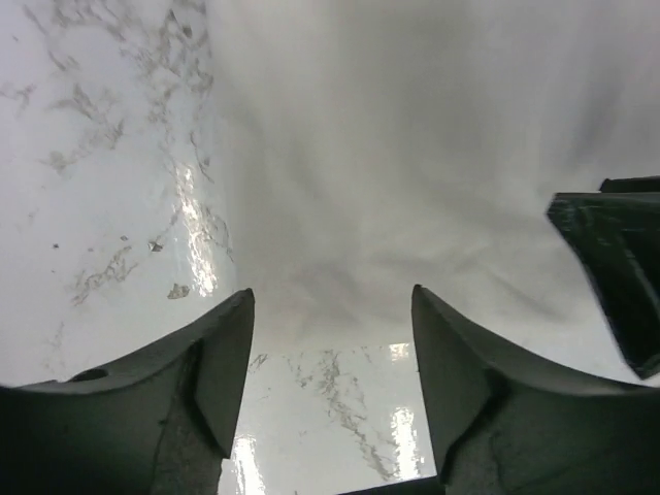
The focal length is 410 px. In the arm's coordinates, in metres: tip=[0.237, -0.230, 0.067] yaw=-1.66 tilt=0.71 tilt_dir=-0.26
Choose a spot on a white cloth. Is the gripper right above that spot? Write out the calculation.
White cloth: pixel (402, 138)
Going straight down, the gripper lands at: (316, 265)
Offset right in the image ≈ 0.042 m
Offset up in the image ≈ 0.062 m
Image right, in the arm's axes = (cos(yaw), sin(yaw)) = (cos(-1.66), sin(-1.66)) = (-0.089, -0.996)
Image up, in the arm's axes = (-sin(yaw), cos(yaw)) = (0.996, -0.089)
Move = offset right × image right + offset up × image up = 0.042 × (-0.089, -0.996) + 0.062 × (0.996, -0.089) = (0.058, -0.047) m
Target = tip + move = (0.237, -0.230) + (0.058, -0.047) = (0.295, -0.277) m
Distance to move = √(0.058² + (-0.047)²) = 0.075 m
Lined up (within 0.02 m)? 0.075 ≥ 0.02, so no
